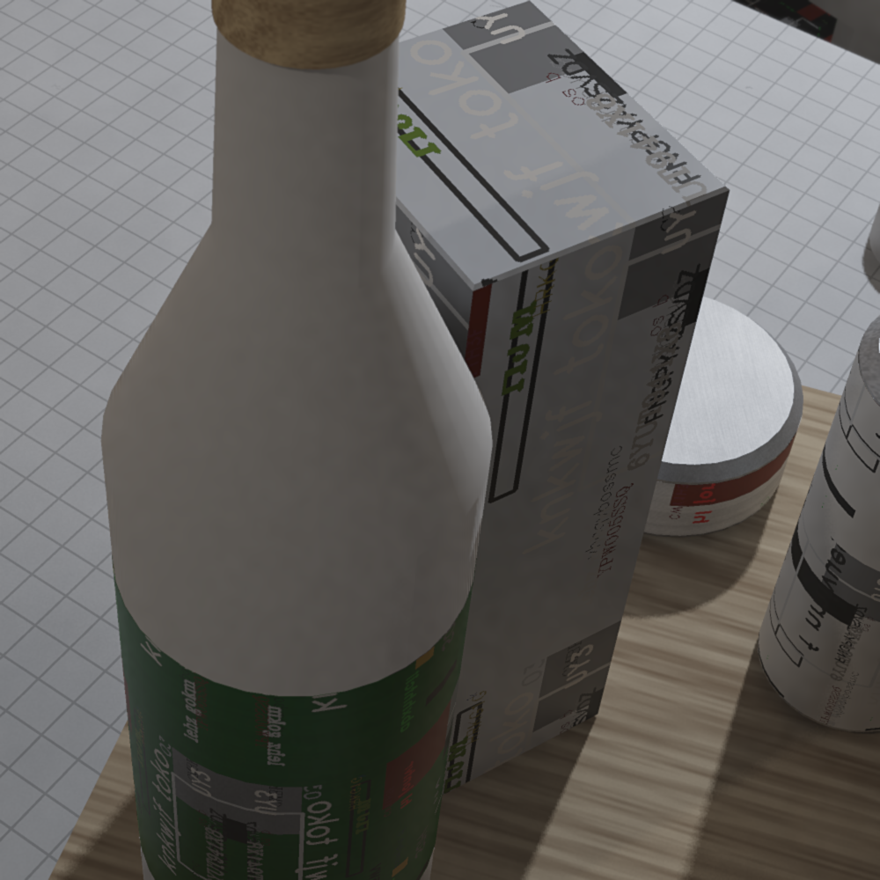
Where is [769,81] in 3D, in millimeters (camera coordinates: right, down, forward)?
(135, -147, 751)

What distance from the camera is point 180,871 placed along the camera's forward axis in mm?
430

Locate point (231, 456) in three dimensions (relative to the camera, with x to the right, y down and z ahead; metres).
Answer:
(-0.037, 0.003, 0.323)

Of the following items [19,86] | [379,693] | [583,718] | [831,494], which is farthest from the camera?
[19,86]

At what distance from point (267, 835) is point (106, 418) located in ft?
0.346

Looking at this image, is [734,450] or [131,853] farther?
[734,450]

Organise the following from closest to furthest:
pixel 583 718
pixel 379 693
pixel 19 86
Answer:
pixel 379 693 < pixel 583 718 < pixel 19 86

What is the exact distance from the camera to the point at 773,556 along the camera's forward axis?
0.585 m

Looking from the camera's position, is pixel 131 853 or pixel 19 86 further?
pixel 19 86

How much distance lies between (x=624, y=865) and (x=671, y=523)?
11.7 centimetres

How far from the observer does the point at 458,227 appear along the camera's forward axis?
37.3cm

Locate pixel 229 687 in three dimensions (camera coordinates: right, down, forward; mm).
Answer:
(-41, 49, 360)

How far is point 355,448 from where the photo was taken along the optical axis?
32.3cm

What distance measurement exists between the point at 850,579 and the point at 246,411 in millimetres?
230

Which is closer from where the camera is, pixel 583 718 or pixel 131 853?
pixel 131 853

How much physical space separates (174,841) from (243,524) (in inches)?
4.86

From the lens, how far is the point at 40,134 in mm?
695

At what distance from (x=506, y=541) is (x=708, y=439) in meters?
0.149

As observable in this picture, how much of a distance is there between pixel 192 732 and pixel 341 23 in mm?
168

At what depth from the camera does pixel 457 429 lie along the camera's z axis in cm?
34.1

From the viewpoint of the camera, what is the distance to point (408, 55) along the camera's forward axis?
0.409 m

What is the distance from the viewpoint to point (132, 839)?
1.647 ft

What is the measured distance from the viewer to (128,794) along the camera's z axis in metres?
0.511
